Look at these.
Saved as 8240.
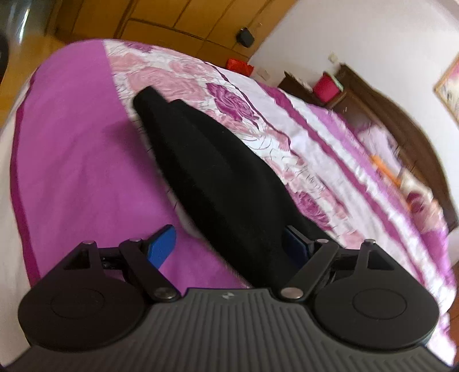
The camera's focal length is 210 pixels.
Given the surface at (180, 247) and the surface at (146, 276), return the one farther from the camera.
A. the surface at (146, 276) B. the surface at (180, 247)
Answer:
B.
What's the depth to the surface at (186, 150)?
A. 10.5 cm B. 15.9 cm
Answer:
B.
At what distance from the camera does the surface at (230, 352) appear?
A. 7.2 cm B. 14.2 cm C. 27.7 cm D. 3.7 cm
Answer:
D.
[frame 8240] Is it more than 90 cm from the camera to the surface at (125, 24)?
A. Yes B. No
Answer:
A.
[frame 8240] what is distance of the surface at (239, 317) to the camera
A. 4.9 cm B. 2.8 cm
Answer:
A.
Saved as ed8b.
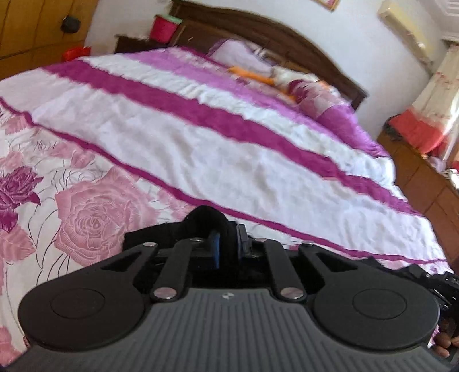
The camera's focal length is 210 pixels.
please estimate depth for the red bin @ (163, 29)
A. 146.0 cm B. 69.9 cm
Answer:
A.
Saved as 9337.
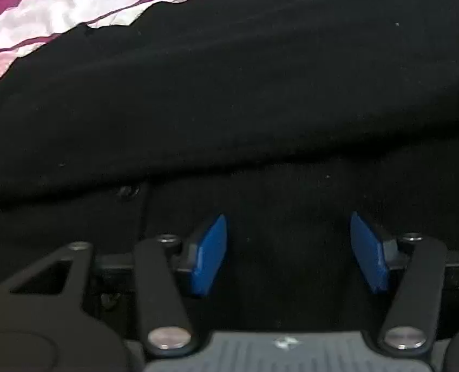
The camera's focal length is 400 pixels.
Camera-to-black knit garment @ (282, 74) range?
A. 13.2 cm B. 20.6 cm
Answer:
B.
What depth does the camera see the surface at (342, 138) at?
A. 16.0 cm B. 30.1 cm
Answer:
A.
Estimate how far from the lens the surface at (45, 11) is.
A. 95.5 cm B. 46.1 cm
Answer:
B.
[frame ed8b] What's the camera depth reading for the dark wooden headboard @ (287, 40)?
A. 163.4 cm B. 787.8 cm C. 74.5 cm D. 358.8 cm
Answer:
A.
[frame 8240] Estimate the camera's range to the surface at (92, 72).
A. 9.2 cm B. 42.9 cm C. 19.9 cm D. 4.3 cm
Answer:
C.
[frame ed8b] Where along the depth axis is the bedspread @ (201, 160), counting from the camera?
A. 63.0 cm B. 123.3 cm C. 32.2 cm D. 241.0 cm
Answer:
C.
